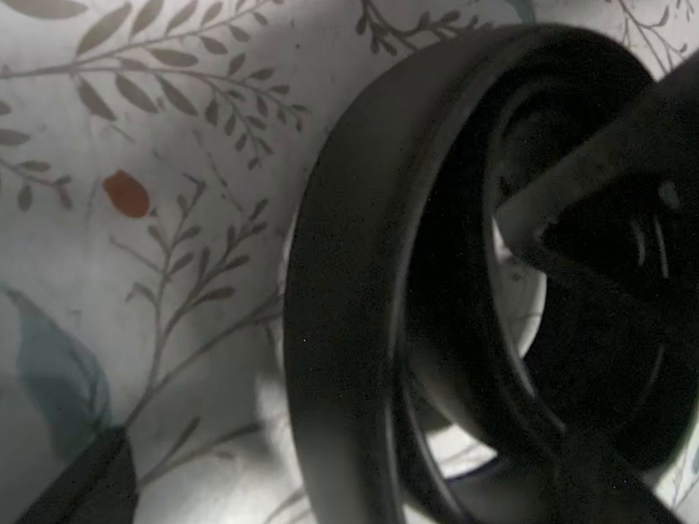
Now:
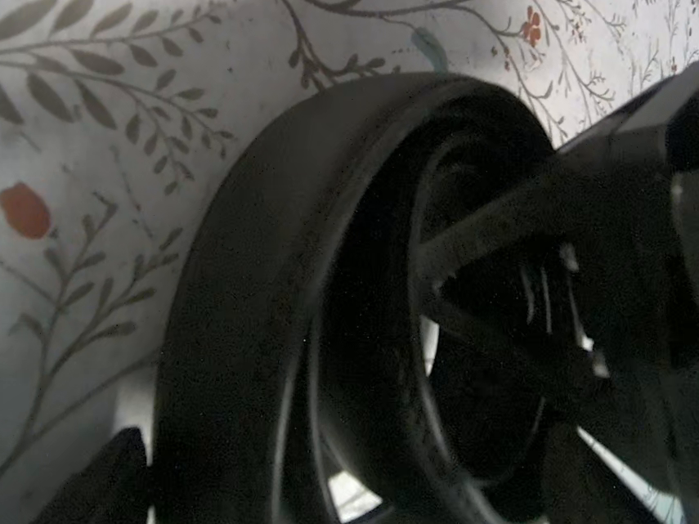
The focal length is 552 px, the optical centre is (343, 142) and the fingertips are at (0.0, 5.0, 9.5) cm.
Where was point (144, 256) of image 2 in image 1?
[235, 227]
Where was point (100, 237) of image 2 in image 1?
[194, 213]
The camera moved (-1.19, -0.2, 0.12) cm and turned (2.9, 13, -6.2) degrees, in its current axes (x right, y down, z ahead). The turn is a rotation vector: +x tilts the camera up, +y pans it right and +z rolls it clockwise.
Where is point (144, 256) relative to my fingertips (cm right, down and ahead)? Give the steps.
Match in image 1: (235, 227)
Lens distortion: small
Corrected for the turn = (235, 227) rotated by (-2.9, -13, 6.2) degrees = (84, 243)
Shift in x = 84 − 144 = -60 px
Pixels from centre = 84 − 343 = -259 px
Depth = (focal length × move right − pixels from centre × move ahead) / shift = (552 × (-1.19) − (-259) × 0.12) / (-60) = (-656.88 − (-31.08)) / (-60) = -625.8 / (-60) = 10.4 cm
Right of the camera ≈ -3.8 cm
Down from the camera ≈ 2.0 cm
Offset = (right, down, depth) − fingertips = (-3.8, 2.0, 10.4) − (0.0, 5.0, 9.5) = (-3.8, -3.0, 0.9) cm
Would closing now pinch that exact spot? no
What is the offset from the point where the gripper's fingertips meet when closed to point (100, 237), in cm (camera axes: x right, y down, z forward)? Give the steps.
Match in image 1: (194, 213)
Lens distortion: small
Corrected for the turn = (194, 213) rotated by (-2.9, -13, 6.2) degrees = (37, 224)
Shift in x = 37 − 100 = -63 px
Pixels from centre = 37 − 343 = -306 px
Depth = (focal length × move right − pixels from centre × move ahead) / shift = (552 × (-1.19) − (-306) × 0.12) / (-63) = (-656.88 − (-36.72)) / (-63) = -620.16 / (-63) = 9.8 cm
Right of the camera = (x − centre x) × depth / focal length = (100 − 343) × 9.8 / 552 = -4.3 cm
Down from the camera = (y − centre y) × depth / focal length = (237 − 142) × 9.8 / 552 = 1.7 cm
Offset = (right, down, depth) − fingertips = (-4.3, 1.7, 9.8) − (0.0, 5.0, 9.5) = (-4.3, -3.3, 0.3) cm
Would closing now pinch that exact spot? no
